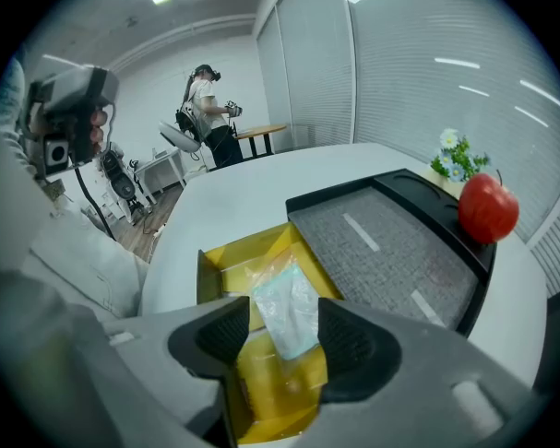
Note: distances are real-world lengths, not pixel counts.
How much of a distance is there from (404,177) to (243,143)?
10.134 feet

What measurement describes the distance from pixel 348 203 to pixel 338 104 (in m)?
1.16

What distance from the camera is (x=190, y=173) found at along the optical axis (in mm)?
2292

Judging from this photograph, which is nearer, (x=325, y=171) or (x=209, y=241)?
(x=209, y=241)

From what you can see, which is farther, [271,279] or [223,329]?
[271,279]

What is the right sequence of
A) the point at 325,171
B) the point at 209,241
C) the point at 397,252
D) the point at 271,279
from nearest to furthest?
the point at 397,252 < the point at 271,279 < the point at 209,241 < the point at 325,171

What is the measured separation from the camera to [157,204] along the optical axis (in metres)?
2.27

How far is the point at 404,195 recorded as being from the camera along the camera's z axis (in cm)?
15.2

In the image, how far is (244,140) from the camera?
2607 millimetres

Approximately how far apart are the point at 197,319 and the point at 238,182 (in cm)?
41.8

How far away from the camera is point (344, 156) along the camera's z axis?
1.613 feet

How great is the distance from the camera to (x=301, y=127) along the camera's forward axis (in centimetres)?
150.6

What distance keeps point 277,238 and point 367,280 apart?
0.12m

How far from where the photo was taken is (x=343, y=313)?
62 millimetres

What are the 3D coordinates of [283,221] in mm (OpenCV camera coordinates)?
(7, -4, 256)

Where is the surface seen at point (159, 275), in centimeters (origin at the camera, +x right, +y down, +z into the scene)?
(-22.3, 9.2, 20.0)

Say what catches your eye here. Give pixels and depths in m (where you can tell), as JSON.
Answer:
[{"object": "flat black box", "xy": [382, 240], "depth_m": 0.124}, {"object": "small clear packet", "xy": [286, 309]}, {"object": "open yellow drawer", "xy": [255, 260], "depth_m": 0.197}]

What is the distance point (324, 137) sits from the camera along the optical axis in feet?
3.88
